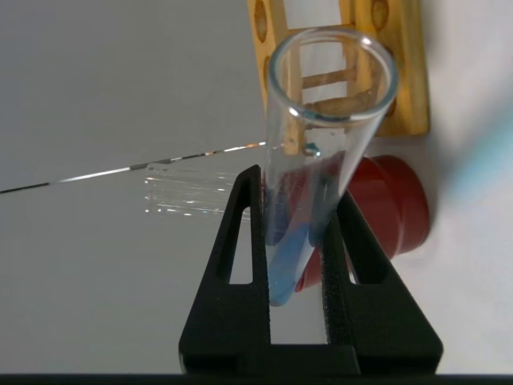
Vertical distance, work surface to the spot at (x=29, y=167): 0.290 m
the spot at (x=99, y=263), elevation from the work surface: 0.251 m
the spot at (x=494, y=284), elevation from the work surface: 0.000 m
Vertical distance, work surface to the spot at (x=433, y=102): 0.000 m
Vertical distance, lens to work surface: 0.148 m
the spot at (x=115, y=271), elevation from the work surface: 0.237 m
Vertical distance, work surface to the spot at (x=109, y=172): 0.216 m
